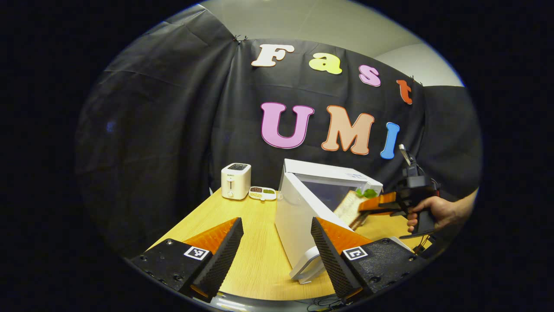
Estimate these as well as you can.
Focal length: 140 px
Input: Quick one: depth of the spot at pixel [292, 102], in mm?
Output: Somewhere near 743 mm.
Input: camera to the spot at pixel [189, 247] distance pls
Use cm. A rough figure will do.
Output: Around 6 cm.
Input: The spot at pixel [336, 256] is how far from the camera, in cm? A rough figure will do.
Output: 7 cm, roughly.
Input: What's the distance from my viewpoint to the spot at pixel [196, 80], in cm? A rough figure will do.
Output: Estimated at 50 cm.
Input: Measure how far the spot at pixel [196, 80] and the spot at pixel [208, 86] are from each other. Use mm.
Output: My estimate is 107 mm.
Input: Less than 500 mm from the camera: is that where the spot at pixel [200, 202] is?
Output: no
